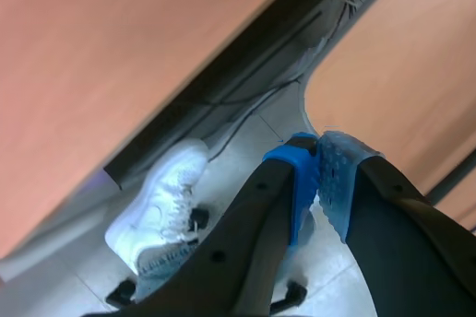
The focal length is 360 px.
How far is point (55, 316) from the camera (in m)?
1.399
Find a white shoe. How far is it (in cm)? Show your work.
Pixel: (155, 221)
Edges: (128, 265), (208, 154)
Apparent size = sqrt((208 - 128)^2 + (265 - 154)^2) = 137 px
Physical size: about 25.2 cm
Depth = focal length * physical size / apparent size = 360 * 25.2 / 137 = 66.2 cm
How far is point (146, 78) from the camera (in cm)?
42.3
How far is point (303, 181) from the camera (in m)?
0.112
